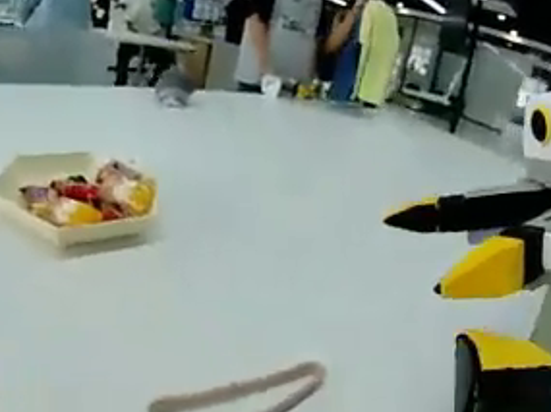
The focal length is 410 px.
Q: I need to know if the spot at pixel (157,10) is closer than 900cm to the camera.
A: yes
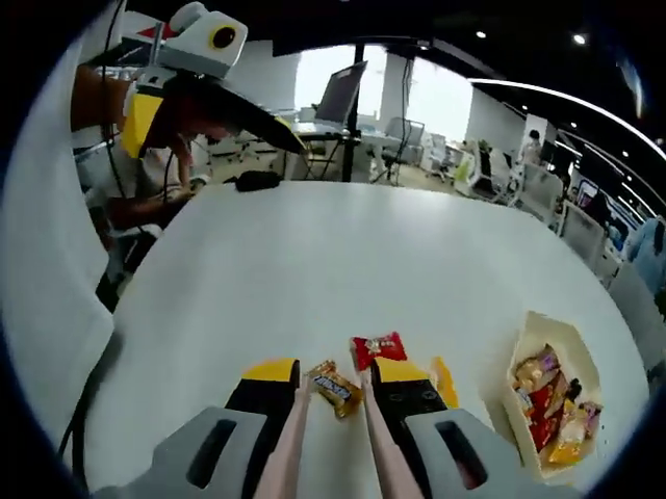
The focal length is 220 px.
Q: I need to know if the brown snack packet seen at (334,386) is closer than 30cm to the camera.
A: yes
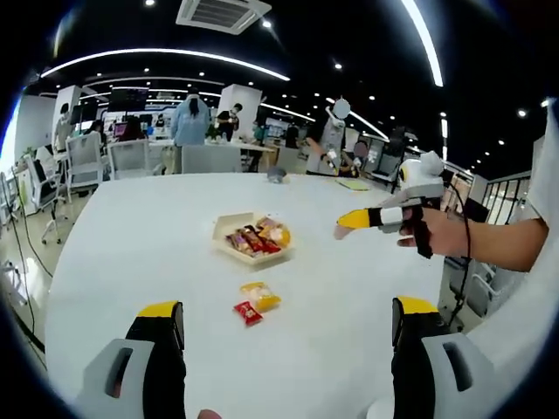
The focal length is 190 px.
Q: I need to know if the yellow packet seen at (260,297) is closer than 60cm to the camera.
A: yes
